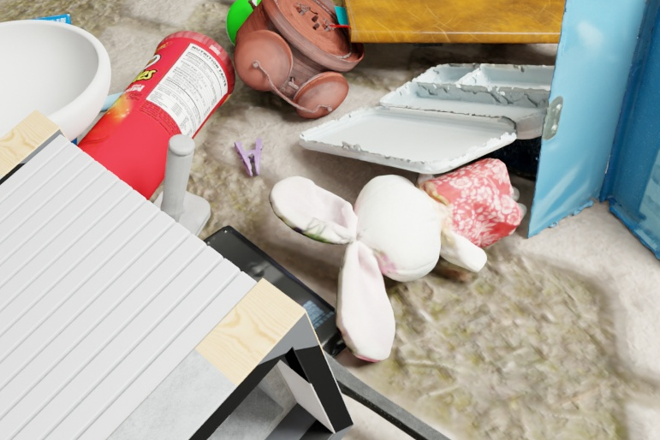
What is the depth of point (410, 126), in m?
0.646
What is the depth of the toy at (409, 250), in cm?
59.4
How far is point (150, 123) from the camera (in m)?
0.664
